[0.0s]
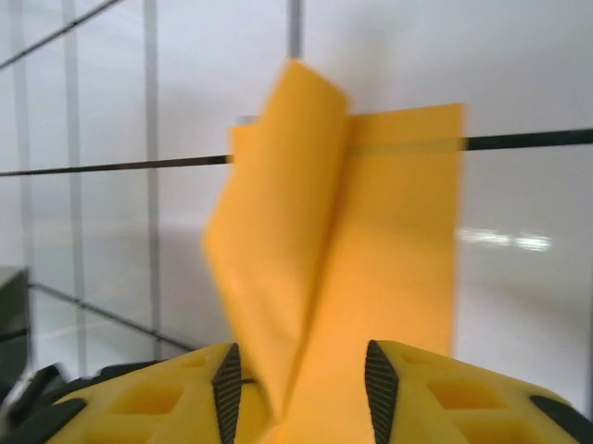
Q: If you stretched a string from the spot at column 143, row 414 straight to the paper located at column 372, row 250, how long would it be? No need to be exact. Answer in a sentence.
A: In the real scene, the spot at column 143, row 414 and the paper located at column 372, row 250 are separated by 9 centimeters, point to point.
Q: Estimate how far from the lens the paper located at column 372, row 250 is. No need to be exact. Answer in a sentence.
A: The range from the camera to the paper located at column 372, row 250 is 13 centimeters.
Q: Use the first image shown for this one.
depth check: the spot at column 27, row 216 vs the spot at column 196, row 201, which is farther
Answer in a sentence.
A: Of the spot at column 27, row 216 and the spot at column 196, row 201, the one with the larger depth is the spot at column 27, row 216.
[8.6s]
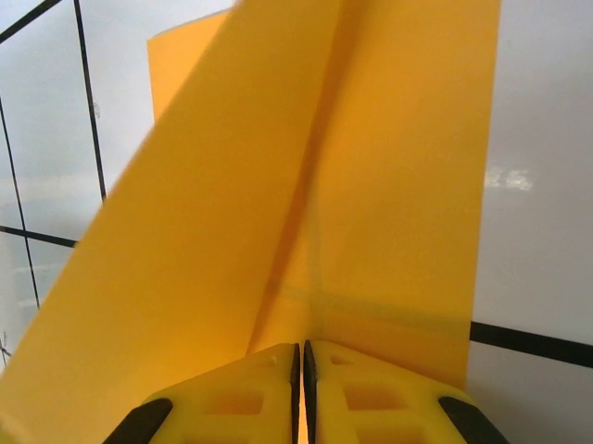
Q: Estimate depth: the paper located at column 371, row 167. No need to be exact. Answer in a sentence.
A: The camera sees the paper located at column 371, row 167 at a depth of 7 centimeters.
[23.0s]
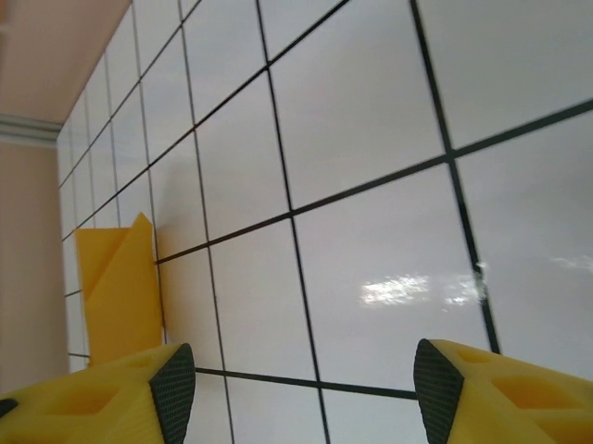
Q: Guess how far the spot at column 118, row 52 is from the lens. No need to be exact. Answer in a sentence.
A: The spot at column 118, row 52 has a depth from the camera of 44 centimeters.
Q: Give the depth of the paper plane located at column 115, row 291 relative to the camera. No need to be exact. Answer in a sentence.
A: The image puts the paper plane located at column 115, row 291 at a depth of 31 centimeters.
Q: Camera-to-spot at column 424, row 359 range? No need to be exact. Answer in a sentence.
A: From where the picture was taken, the spot at column 424, row 359 is about 9 centimeters away.
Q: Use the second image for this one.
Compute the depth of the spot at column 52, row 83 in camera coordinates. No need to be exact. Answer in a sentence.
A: The spot at column 52, row 83 appears at a camera distance of 16 centimeters.
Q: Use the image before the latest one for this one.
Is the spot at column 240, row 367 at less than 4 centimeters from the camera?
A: nope
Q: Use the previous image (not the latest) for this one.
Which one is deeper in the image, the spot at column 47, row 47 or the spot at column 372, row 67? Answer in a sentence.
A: In terms of distance to the camera, between the spot at column 372, row 67 and the spot at column 47, row 47 the larger belongs to the spot at column 47, row 47.
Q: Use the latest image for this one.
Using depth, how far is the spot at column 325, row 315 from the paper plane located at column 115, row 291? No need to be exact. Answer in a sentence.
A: The spot at column 325, row 315 and the paper plane located at column 115, row 291 are 20 centimeters apart.
